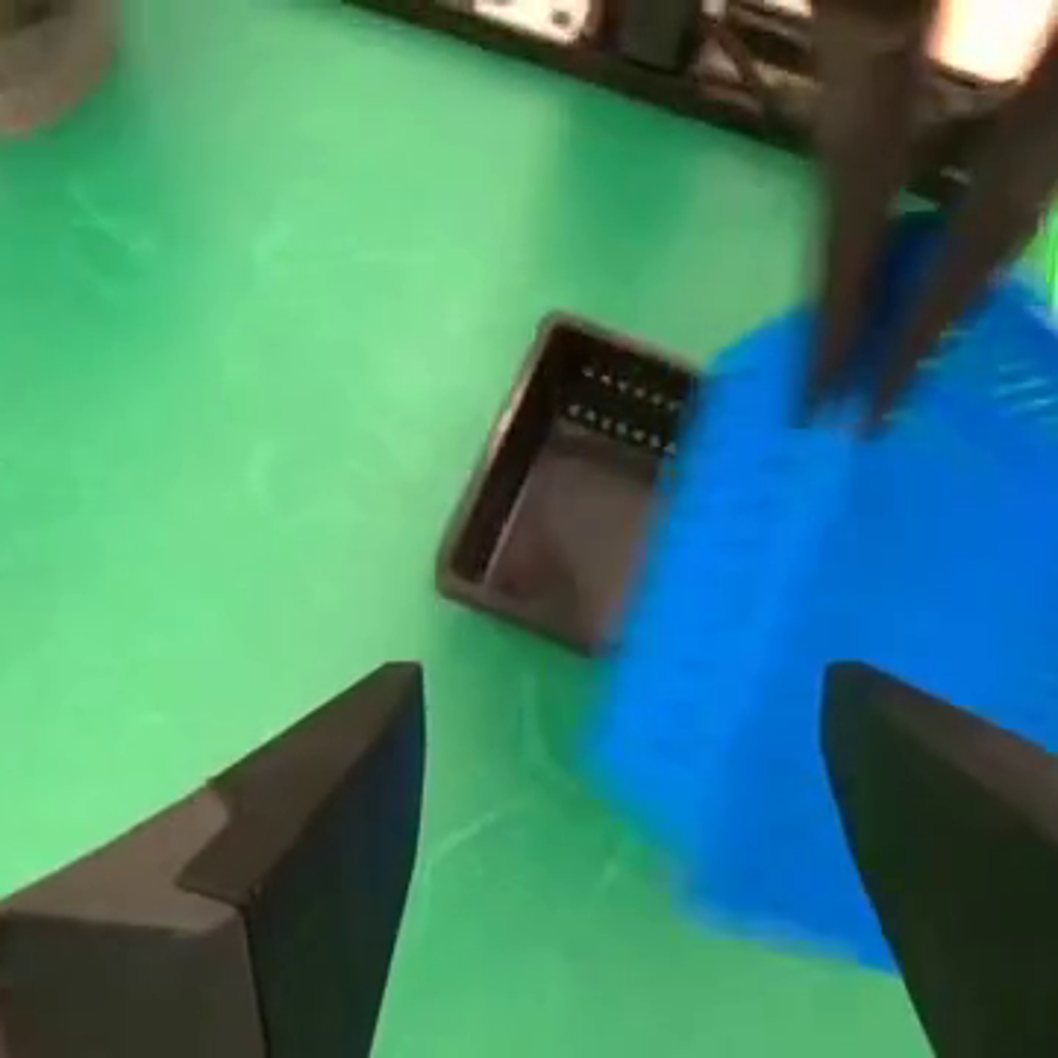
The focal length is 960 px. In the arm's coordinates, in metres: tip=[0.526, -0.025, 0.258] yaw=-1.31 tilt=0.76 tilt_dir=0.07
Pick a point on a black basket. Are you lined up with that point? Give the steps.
Black basket: pixel (559, 521)
Where the gripper would land if lowered vertically: (445, 856)
Gap right in the picture ≈ 0.040 m
Gap up in the picture ≈ 0.125 m
Picture right, in the arm's axes = (cos(yaw), sin(yaw)) = (cos(-1.31), sin(-1.31)) = (0.258, -0.966)
Picture up, in the arm's axes = (-sin(yaw), cos(yaw)) = (0.966, 0.258)
Move = gap right × picture right + gap up × picture up = 0.040 × (0.258, -0.966) + 0.125 × (0.966, 0.258) = (0.131, -0.006) m
New position = tip + move = (0.526, -0.025) + (0.131, -0.006) = (0.657, -0.031) m
Distance to move = √(0.131² + (-0.006)²) = 0.131 m
Lined up (within 0.02 m)? 0.131 ≥ 0.02, so no
